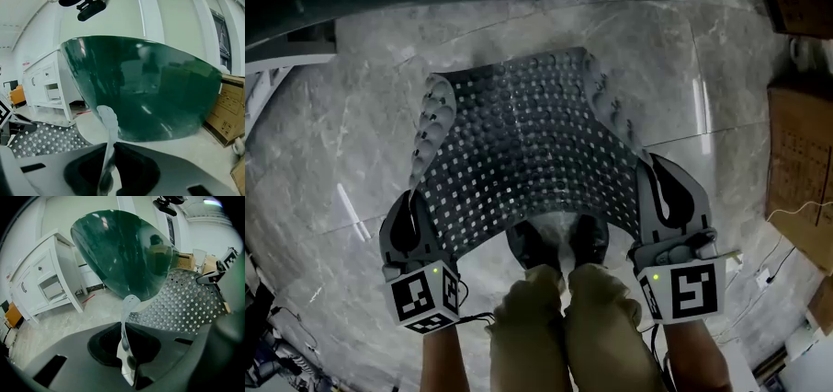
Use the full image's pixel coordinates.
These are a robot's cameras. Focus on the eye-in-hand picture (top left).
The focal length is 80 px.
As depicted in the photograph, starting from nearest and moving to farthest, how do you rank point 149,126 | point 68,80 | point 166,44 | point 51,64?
1. point 149,126
2. point 51,64
3. point 68,80
4. point 166,44

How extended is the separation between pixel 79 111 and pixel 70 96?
0.302 meters

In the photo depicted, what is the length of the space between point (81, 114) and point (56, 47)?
32.06 inches

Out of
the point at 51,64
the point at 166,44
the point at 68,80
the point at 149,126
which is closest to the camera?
the point at 149,126

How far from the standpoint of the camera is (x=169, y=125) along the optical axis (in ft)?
1.285

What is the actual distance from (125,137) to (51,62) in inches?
37.13

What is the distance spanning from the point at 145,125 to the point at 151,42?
37.4 centimetres

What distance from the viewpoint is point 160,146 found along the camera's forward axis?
441mm

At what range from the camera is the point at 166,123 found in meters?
0.386

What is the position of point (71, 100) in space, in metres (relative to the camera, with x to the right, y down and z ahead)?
(-0.590, 0.022, 0.780)

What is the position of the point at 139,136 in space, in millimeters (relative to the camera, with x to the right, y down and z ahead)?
(111, 243, 452)

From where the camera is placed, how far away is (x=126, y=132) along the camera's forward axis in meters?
0.435

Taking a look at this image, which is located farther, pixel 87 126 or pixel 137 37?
pixel 137 37

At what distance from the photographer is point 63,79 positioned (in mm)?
648

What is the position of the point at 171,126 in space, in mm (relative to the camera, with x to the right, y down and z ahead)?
(293, 160, 399)

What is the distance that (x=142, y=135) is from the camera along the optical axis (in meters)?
0.445

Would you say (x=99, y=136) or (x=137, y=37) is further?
(x=137, y=37)

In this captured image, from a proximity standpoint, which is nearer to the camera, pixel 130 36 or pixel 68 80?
pixel 68 80

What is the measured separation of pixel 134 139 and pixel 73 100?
31.65 inches

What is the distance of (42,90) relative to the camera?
2.231 ft

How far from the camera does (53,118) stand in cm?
76.2

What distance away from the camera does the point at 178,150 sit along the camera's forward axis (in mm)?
389

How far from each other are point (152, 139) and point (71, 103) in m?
1.398
